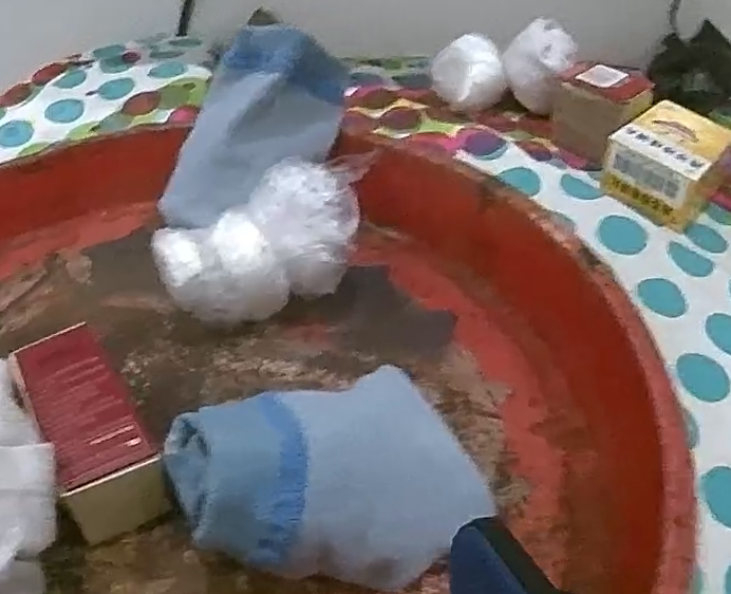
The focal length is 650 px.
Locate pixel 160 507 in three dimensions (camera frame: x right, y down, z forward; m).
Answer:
(-0.057, 0.060, 0.172)

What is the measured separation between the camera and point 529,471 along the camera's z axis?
193 mm

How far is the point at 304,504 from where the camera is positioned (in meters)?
0.14

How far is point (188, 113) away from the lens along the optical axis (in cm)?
36.7

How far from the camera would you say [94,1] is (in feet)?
1.43

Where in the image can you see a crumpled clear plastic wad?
(255,242)

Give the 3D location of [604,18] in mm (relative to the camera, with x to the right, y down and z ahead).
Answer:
(195, -208, 446)

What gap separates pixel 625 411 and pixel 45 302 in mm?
223

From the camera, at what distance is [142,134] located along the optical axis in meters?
0.29

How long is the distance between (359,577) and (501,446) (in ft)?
0.23

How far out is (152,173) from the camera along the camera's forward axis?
300 millimetres

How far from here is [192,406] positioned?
0.21m

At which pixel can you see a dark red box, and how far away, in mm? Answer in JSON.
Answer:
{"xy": [90, 430], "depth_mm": 162}

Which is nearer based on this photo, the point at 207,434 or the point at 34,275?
the point at 207,434

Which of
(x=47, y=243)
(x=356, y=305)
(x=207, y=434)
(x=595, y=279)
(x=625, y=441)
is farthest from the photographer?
(x=47, y=243)

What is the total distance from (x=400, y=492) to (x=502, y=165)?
22.9 cm

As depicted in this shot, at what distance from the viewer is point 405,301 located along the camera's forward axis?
25.3 centimetres

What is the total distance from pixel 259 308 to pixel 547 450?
111 millimetres

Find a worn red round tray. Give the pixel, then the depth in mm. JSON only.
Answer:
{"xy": [580, 294], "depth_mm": 211}

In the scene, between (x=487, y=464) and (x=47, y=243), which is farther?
(x=47, y=243)

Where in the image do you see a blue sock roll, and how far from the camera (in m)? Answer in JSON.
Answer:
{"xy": [323, 475], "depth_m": 0.141}
